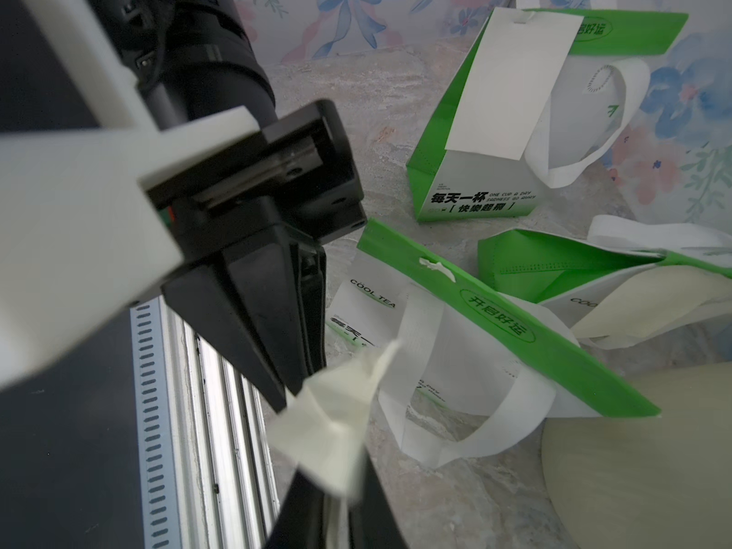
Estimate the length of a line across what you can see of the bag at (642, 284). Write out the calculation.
Physical size ≈ 12.1 cm
Endpoints: (632, 221), (652, 337)
Apparent size = √((652 − 632)² + (337 − 221)²) = 118 px
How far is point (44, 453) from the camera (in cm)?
37.5
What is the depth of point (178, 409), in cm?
40.5
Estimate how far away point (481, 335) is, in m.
0.213
